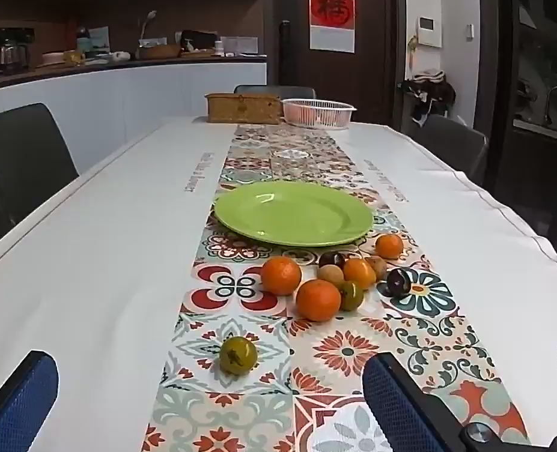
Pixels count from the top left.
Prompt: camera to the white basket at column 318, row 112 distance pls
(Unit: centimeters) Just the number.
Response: 124.3

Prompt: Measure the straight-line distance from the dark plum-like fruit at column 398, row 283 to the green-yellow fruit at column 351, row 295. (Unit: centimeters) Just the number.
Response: 6.4

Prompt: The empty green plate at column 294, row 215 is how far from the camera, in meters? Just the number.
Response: 0.531

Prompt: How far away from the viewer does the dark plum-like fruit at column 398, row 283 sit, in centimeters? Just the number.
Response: 36.9

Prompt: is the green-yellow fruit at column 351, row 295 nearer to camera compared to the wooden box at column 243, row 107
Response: yes

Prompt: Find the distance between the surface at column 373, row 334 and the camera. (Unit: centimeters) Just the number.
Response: 32.0

